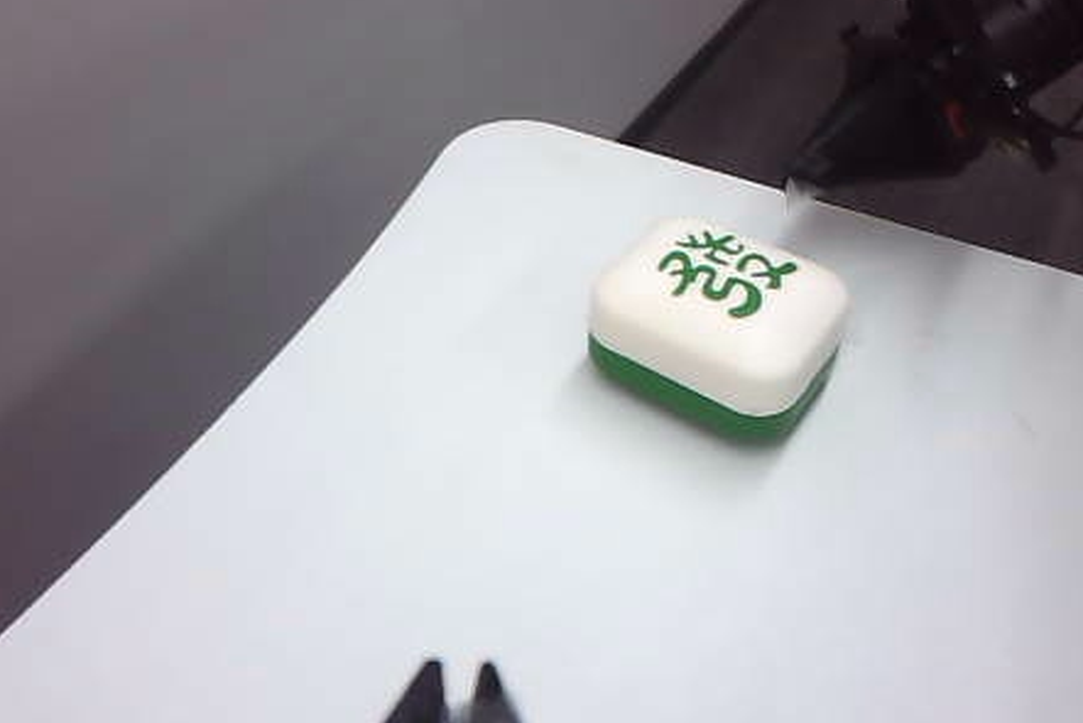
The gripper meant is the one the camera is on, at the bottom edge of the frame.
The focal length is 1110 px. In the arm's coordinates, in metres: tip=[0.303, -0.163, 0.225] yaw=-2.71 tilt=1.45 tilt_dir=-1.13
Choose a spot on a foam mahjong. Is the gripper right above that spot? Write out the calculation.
Foam mahjong: pixel (719, 324)
Going straight down, the gripper lands: below the picture
Offset right in the picture ≈ 0.058 m
Offset up in the picture ≈ 0.311 m
Picture right, in the arm's axes = (cos(yaw), sin(yaw)) = (cos(-2.71), sin(-2.71)) = (-0.908, -0.418)
Picture up, in the arm's axes = (-sin(yaw), cos(yaw)) = (0.418, -0.908)
Move = offset right * picture right + offset up * picture up = 0.058 * (-0.908, -0.418) + 0.311 * (0.418, -0.908) = (0.077, -0.307) m
Goal = tip + move = (0.303, -0.163) + (0.077, -0.307) = (0.380, -0.470) m
Length of the move = sqrt(0.077^2 + (-0.307)^2) = 0.317 m
Lined up (within 0.02 m)? 0.317 >= 0.02, so no
